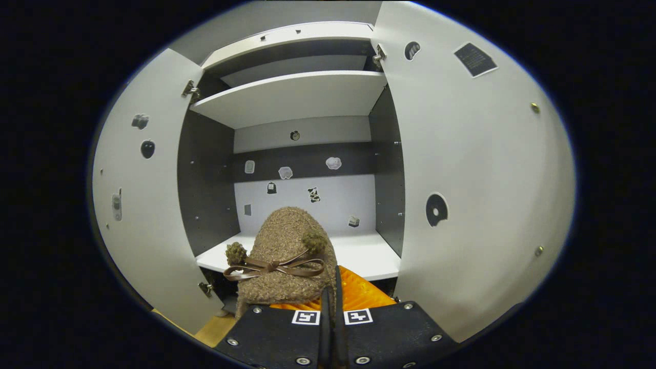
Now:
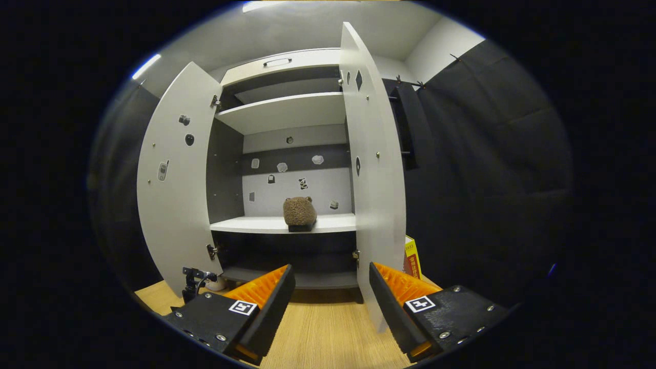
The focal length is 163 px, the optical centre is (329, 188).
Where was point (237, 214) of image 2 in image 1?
[230, 232]
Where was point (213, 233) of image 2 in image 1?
[202, 270]
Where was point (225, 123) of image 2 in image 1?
[205, 116]
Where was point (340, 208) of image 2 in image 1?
[361, 226]
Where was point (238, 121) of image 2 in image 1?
[224, 111]
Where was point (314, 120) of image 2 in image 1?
[330, 109]
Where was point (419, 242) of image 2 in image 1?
hidden
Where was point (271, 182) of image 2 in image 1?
[271, 192]
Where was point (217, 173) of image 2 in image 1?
[196, 188]
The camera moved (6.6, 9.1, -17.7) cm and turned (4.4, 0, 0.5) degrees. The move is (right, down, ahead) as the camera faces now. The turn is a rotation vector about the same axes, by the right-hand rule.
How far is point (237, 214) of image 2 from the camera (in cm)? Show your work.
Same point in image 1: (230, 232)
Lens distortion: too large to triangulate
Estimated depth ≈ 63.5 cm
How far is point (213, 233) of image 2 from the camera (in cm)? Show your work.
Same point in image 1: (202, 270)
Lens distortion: too large to triangulate
Estimated depth ≈ 43.3 cm
